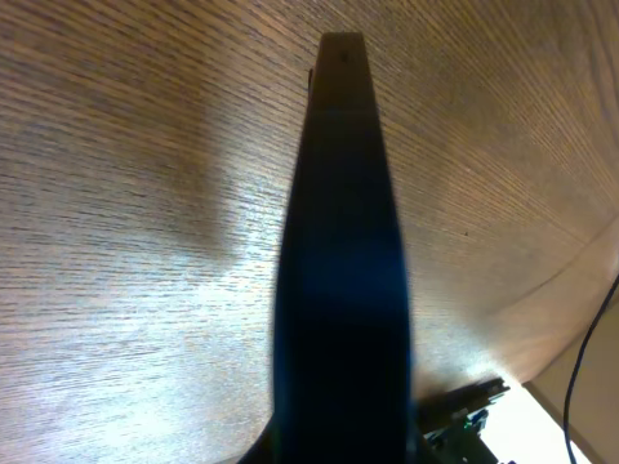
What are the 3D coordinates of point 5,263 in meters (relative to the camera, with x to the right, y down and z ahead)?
(-0.079, 0.008, 0.115)

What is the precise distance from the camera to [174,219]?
133 millimetres

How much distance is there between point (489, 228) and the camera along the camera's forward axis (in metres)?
0.25

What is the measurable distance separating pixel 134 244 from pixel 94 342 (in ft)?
0.14

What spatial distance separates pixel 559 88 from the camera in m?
0.19

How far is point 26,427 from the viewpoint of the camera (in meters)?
0.16

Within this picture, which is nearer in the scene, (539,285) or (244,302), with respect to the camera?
(244,302)

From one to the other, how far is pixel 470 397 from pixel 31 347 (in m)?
0.54

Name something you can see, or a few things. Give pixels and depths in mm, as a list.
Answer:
- phone (342,257): 46 mm

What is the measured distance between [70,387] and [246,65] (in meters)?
0.13

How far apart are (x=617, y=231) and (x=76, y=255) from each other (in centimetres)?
50.8

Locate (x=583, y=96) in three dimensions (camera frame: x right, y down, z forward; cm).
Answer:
(14.6, -7.3, 21.0)

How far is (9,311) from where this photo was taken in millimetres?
125

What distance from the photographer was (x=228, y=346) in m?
0.19

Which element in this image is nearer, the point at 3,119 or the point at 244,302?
the point at 3,119

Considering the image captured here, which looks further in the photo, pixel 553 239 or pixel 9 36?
pixel 553 239

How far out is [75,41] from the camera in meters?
0.09

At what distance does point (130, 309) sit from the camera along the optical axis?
0.15m
